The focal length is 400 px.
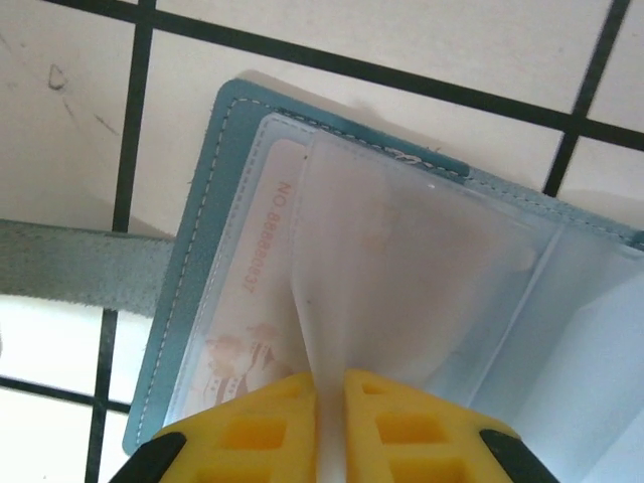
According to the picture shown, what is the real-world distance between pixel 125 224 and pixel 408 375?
0.256 feet

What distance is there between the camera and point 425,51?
0.087 m

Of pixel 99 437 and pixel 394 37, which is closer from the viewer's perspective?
pixel 394 37

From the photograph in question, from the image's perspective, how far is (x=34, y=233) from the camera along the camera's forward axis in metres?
0.099

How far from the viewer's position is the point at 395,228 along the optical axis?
8.8cm

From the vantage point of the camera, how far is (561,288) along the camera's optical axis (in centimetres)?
9.2

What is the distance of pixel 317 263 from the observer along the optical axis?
0.090 metres

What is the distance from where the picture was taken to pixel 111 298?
0.102 meters

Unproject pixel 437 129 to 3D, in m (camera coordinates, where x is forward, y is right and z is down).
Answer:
(0.091, 0.027, -0.027)

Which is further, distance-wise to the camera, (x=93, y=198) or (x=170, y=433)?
(x=93, y=198)

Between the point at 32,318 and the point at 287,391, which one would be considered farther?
the point at 32,318

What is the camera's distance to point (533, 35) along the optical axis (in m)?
0.086

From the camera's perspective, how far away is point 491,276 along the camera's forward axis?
9.1cm

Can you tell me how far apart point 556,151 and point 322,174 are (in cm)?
5.5

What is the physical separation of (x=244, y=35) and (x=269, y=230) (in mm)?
43

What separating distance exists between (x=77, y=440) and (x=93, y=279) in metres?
0.051

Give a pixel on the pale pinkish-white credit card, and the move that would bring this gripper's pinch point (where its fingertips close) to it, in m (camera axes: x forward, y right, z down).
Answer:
(252, 302), offset (-0.001, -0.018, -0.021)

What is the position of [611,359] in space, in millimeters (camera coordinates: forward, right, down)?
(93, 68, 27)
